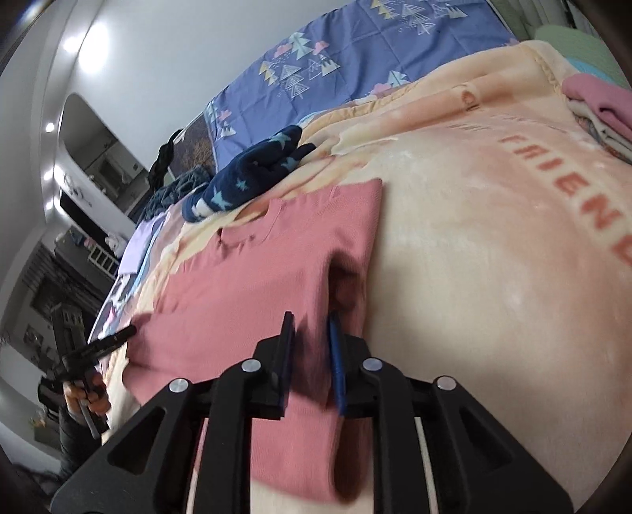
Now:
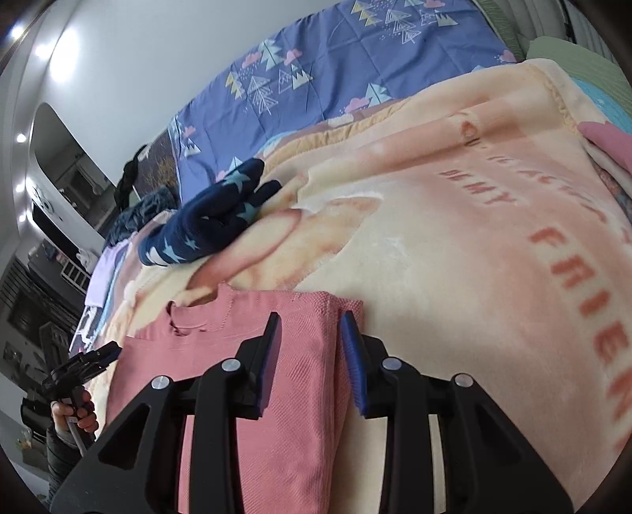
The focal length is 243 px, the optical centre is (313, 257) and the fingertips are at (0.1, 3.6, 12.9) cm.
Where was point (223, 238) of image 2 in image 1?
[269, 181]
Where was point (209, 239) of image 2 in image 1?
[258, 180]
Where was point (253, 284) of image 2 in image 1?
[299, 195]
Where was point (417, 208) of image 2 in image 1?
[426, 145]
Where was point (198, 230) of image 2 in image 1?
[249, 172]
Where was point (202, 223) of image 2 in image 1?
[253, 167]
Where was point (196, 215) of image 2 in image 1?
[248, 161]
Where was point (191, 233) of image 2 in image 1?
[242, 175]
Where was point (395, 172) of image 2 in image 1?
[411, 131]
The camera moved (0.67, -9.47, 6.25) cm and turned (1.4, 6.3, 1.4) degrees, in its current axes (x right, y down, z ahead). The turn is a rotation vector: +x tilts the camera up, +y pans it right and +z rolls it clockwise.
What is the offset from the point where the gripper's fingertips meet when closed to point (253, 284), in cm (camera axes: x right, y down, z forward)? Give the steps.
Match in image 1: (299, 195)
Lens distortion: small
Corrected for the turn = (299, 195) rotated by (-1.4, -6.3, -1.4) degrees = (271, 201)
Parallax in y = 201 − 284 = -83 px
Pixels from centre = 201 − 257 = -56 px
Depth = (focal length × move down − pixels from centre × move ahead) ÷ parallax = (243 × (-9.47) − (-56) × 6.25) ÷ (-83) = (-2301.21 − (-350)) ÷ (-83) = -1951.21 ÷ (-83) = 23.5 cm
Right of the camera = (x − centre x) × depth ÷ focal length = (253 − 313) × 23.5 ÷ 243 = -5.8 cm
Down from the camera = (y − centre y) × depth ÷ focal length = (284 − 257) × 23.5 ÷ 243 = 2.6 cm
Offset = (right, down, depth) − fingertips = (-5.8, 2.6, 23.5) − (0.1, 3.6, 12.9) = (-5.9, -1.0, 10.6) cm
Would closing now pinch that exact spot? no
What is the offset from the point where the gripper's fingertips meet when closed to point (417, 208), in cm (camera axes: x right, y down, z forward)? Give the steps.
Match in image 1: (426, 145)
Lens distortion: too large to triangulate
Estimated depth ≈ 19.9 cm
Right of the camera ≈ 9.2 cm
Down from the camera ≈ -4.4 cm
Offset = (right, down, depth) − fingertips = (9.2, -4.4, 19.9) − (0.1, 3.6, 12.9) = (9.1, -8.0, 7.0) cm
Would closing now pinch that exact spot? no
